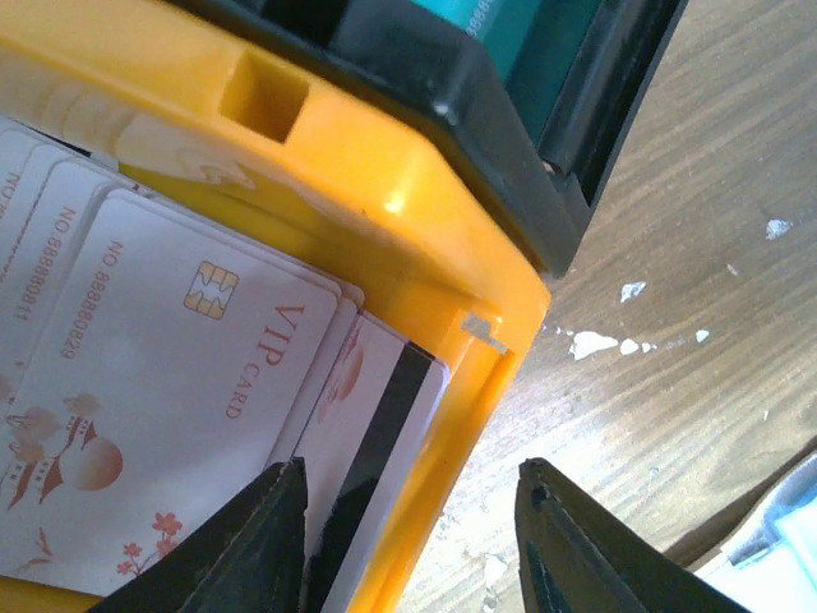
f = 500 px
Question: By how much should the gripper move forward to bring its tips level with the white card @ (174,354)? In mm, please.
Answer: 25 millimeters.

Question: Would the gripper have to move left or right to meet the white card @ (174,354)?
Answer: Left.

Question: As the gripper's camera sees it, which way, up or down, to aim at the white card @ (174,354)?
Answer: Up.

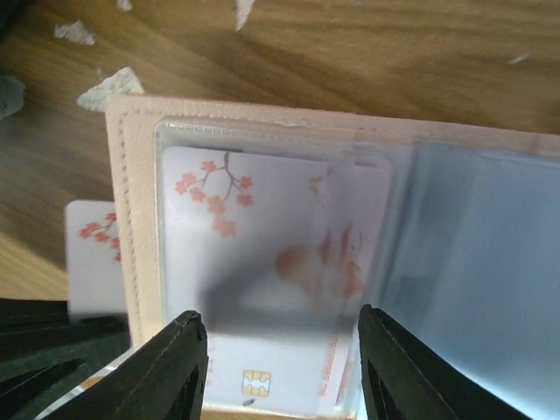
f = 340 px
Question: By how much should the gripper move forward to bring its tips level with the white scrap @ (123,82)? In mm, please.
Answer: 57 millimeters.

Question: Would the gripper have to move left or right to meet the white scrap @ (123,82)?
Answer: Left.

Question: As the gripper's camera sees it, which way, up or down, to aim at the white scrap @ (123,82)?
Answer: Up.

